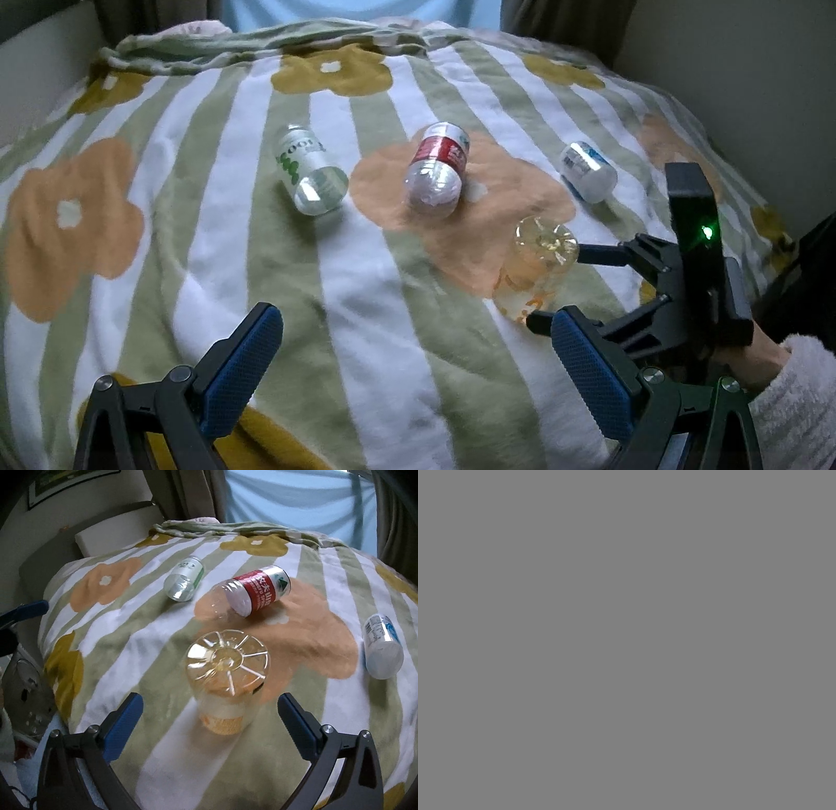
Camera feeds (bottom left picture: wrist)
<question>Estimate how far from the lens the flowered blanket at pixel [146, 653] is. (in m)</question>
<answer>approx. 0.216 meters</answer>
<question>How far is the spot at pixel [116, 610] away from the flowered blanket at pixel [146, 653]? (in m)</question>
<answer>approx. 0.188 meters</answer>
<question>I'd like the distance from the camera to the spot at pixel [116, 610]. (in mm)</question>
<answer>approx. 321 millimeters</answer>
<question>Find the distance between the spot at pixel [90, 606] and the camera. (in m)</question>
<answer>approx. 0.370 meters</answer>
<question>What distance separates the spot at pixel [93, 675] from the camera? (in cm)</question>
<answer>approx. 20.6 centimeters</answer>
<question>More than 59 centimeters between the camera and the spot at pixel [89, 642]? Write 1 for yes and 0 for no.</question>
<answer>0</answer>
